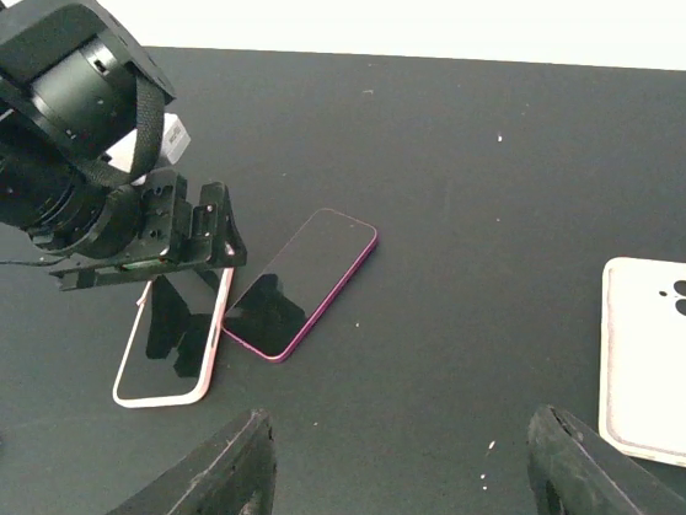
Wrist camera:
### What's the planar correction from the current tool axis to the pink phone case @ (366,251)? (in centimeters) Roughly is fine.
3 centimeters left, 10 centimeters down

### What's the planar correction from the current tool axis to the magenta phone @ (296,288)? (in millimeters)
86 millimeters left, 124 millimeters down

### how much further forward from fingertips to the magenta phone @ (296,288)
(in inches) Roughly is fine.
11 inches

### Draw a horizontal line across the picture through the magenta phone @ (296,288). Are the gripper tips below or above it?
below

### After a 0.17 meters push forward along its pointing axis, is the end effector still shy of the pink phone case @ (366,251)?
yes

